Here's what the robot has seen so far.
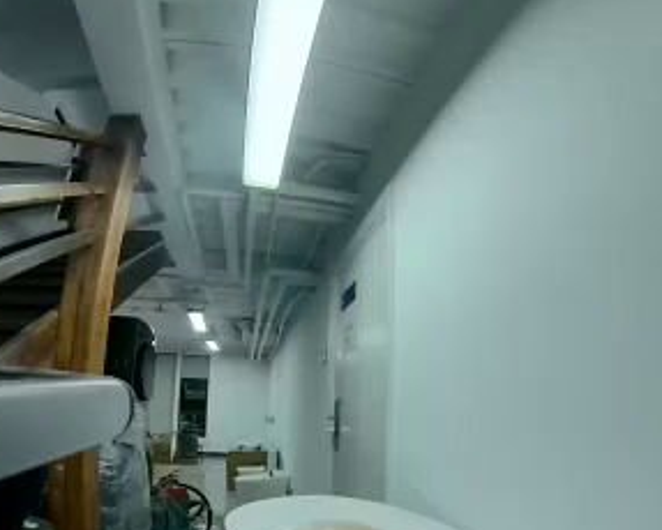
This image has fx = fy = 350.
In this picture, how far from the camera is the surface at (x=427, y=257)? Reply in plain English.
Estimated at 100.9 centimeters.
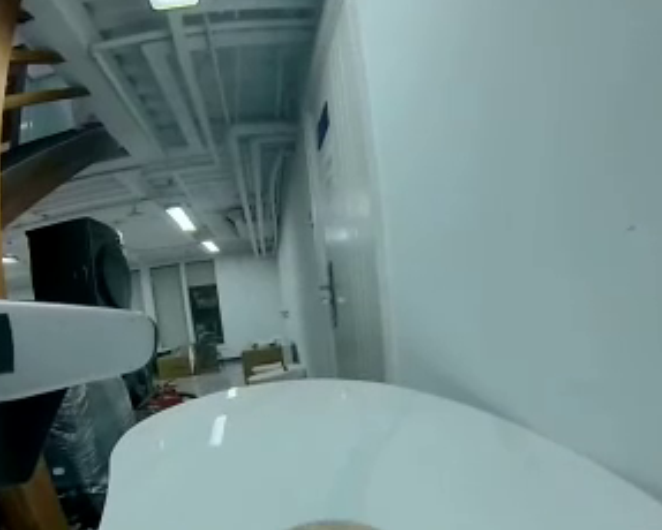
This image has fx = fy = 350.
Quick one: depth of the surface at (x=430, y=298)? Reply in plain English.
It's about 62.6 centimeters away.
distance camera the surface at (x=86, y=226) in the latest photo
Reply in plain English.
161.6 centimeters, roughly.
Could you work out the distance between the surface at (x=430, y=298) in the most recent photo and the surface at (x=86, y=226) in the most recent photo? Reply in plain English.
Roughly 174.1 centimeters.
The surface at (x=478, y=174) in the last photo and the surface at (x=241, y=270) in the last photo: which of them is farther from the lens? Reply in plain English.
I'd go with the surface at (x=241, y=270) in the last photo.
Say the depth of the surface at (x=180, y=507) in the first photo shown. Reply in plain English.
Approximately 155.9 centimeters.
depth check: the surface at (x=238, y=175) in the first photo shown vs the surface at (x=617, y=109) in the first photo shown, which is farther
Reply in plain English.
Probably the surface at (x=238, y=175) in the first photo shown.
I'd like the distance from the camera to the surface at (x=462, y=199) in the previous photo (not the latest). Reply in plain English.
87.7 centimeters or so.
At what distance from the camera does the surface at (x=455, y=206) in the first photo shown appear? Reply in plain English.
90.5 centimeters or so.
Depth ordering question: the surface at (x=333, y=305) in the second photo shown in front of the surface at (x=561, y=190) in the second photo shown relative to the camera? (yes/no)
no
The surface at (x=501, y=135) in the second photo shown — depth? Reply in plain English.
The surface at (x=501, y=135) in the second photo shown sits about 40.8 centimeters away.
